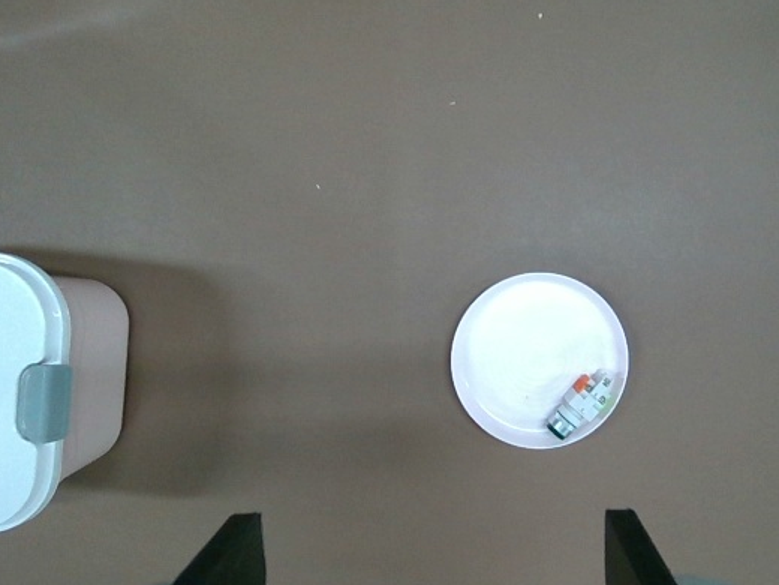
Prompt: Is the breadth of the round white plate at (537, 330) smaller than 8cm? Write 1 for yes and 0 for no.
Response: 0

